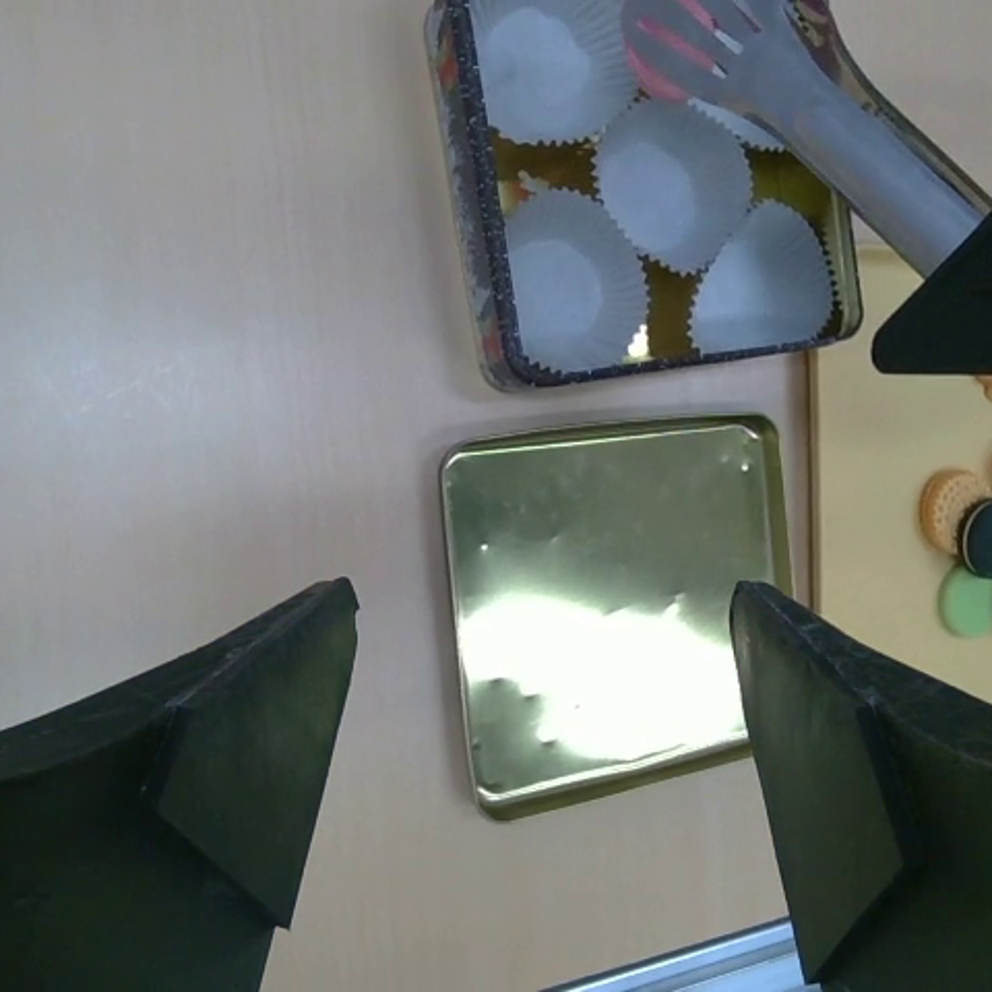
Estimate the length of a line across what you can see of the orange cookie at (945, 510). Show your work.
Actual span ≈ 4.5 cm
Endpoints: (928, 540), (968, 472)
Span in pixels = √((968 - 928)² + (540 - 472)²) = 79 px
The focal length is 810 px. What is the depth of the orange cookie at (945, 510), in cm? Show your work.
Depth = focal length × actual span / span in pixels = 810 × 4.5 / 79 = 46.1 cm
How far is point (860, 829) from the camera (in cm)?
8.7
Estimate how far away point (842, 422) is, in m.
0.432
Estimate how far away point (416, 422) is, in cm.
35.2
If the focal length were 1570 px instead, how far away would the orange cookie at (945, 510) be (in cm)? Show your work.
Depth = focal length × actual span / span in pixels = 1570 × 4.5 / 79 = 89.4 cm
